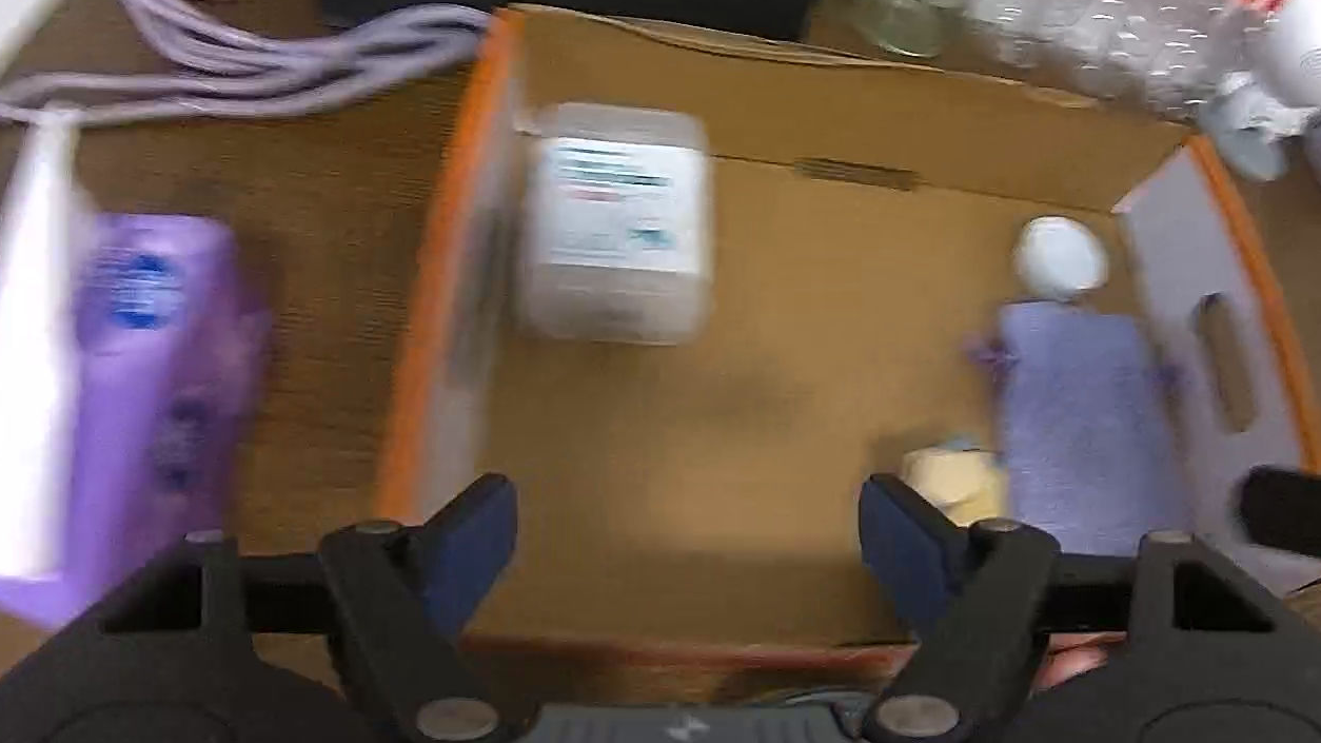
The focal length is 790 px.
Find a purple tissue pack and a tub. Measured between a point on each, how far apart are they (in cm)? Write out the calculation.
Purple tissue pack: pixel (93, 390), depth ≈ 17.5 cm
Tub: pixel (615, 221), depth ≈ 27.6 cm
Difference in the image plane ≈ 15.2 cm
Depth difference = 27.6 - 17.5 = 10.1 cm
Straight-line distance = √(difference in the image plane² + depth difference²) = √(15.2² + 10.1²) = 18.2 cm
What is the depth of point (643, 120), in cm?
30.0
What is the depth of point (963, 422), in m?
0.30
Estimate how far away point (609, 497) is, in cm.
26.4
